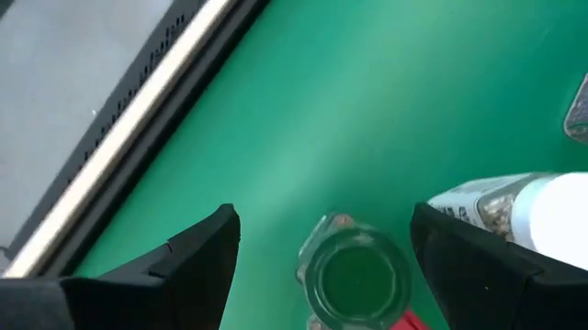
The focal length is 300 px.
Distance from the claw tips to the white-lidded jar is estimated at 9.2 centimetres.
